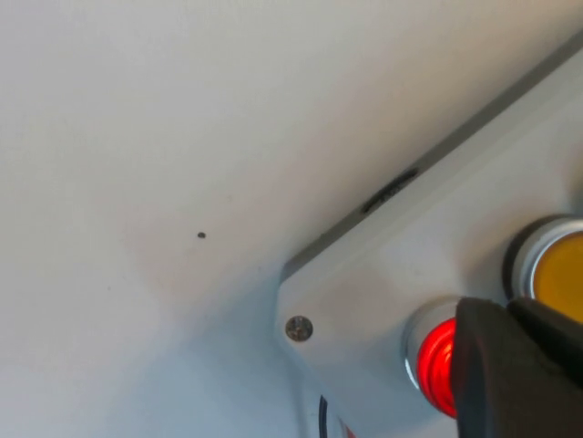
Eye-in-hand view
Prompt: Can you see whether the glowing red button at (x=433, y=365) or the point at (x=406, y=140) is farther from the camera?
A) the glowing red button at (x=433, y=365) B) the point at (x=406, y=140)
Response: B) the point at (x=406, y=140)

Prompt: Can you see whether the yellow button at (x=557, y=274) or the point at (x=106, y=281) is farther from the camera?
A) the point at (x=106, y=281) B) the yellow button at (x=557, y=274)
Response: A) the point at (x=106, y=281)

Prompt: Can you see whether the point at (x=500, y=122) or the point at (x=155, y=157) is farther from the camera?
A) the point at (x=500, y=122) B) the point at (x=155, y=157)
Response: B) the point at (x=155, y=157)

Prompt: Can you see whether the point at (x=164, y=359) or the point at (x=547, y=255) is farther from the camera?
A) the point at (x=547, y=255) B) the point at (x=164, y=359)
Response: B) the point at (x=164, y=359)

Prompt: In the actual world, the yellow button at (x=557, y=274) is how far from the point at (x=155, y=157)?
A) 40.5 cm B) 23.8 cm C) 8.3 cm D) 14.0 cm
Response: D) 14.0 cm

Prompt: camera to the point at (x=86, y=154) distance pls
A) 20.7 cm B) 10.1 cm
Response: A) 20.7 cm

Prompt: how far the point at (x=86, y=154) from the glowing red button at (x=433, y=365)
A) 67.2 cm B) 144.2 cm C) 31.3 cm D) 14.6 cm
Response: D) 14.6 cm

